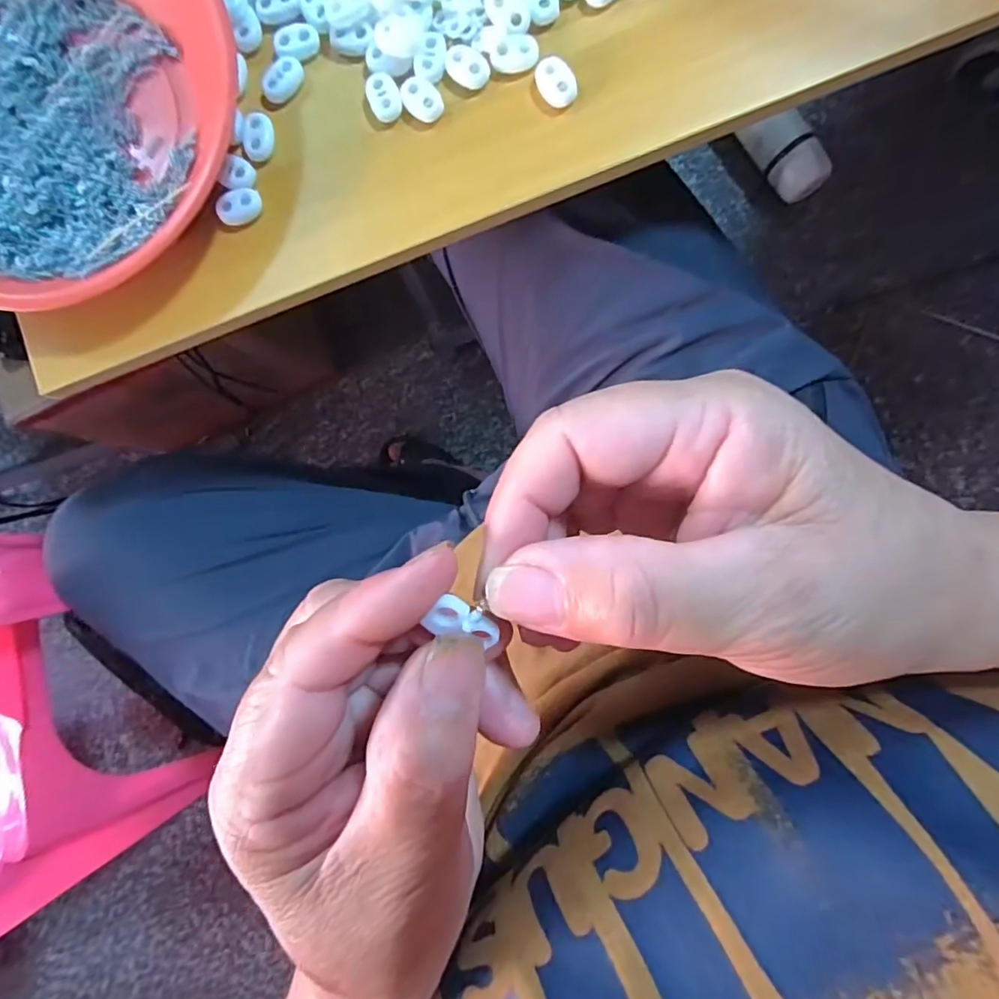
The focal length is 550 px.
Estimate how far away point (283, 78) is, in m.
0.265
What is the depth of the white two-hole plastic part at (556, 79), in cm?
25.4
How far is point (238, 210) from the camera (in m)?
0.266
